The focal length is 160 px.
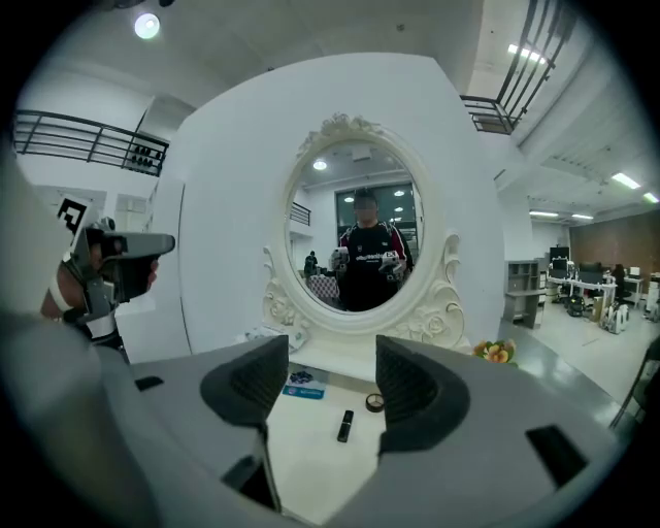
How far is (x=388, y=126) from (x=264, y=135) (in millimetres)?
545

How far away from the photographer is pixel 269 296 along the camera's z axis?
559 millimetres

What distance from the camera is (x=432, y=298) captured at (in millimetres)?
346

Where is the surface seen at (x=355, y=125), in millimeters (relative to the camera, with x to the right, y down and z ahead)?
(84, -431, 393)

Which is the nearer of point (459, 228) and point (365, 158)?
point (459, 228)

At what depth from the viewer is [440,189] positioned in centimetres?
33.8

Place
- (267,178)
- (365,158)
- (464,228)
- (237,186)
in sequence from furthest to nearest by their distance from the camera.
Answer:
(237,186)
(267,178)
(365,158)
(464,228)

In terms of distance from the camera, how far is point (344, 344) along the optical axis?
1.472 feet

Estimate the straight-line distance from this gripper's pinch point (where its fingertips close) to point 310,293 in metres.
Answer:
0.425

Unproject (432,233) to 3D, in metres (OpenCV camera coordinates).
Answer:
(0.265, -0.073, 0.351)

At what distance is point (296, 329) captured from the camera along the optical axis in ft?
1.606

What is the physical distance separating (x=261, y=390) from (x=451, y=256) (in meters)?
0.434

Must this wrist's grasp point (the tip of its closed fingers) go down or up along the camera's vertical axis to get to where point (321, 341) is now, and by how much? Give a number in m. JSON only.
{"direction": "down", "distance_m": 0.209}

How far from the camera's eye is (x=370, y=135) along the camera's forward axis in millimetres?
389

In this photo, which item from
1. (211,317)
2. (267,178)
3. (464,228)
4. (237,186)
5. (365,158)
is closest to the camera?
(464,228)

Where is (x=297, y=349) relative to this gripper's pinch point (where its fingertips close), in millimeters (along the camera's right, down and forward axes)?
(-83, 200, 307)

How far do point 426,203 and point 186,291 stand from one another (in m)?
1.611

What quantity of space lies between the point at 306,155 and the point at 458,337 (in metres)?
0.726

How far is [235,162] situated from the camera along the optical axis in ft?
2.174

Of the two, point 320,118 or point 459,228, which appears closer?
point 459,228

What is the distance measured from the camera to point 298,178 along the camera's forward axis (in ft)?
1.730

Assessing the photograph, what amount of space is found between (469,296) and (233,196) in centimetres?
99.5

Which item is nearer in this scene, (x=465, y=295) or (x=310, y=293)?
(x=465, y=295)

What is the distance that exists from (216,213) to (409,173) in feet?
3.061

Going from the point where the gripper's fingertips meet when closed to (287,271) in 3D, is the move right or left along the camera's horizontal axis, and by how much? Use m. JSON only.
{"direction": "left", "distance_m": 0.137}

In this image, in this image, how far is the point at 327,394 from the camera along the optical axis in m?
0.342

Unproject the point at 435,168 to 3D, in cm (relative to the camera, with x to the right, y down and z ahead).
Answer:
(29.6, -25.9, 34.2)
